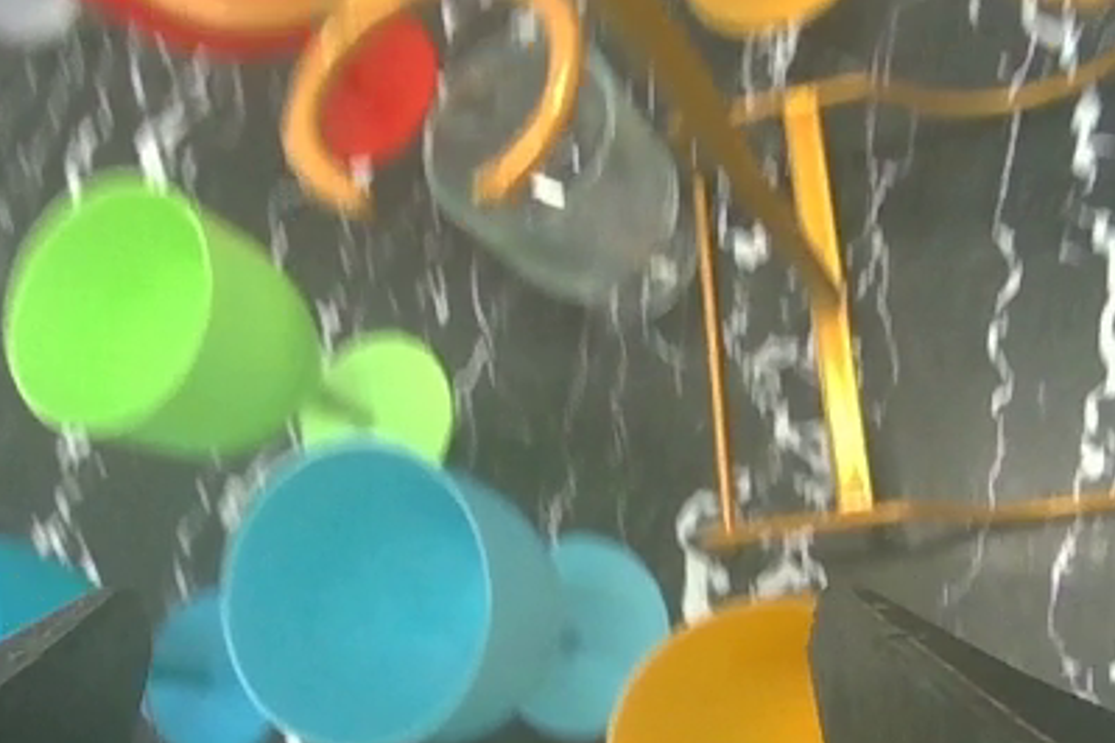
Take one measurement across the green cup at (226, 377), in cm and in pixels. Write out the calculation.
Real size ≈ 7.0 cm
Edges: (208, 453), (258, 246)
Size in the image = √((258 - 208)² + (453 - 246)²) = 213 px
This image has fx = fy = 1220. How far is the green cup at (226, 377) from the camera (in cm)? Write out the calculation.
Depth = focal length × real size / size in the image = 1220 × 7.0 / 213 = 40.1 cm
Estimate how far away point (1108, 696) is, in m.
0.386
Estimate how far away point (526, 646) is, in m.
0.336
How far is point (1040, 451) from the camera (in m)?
0.409
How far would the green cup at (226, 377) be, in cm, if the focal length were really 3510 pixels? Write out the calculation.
Depth = focal length × real size / size in the image = 3510 × 7.0 / 213 = 115.4 cm
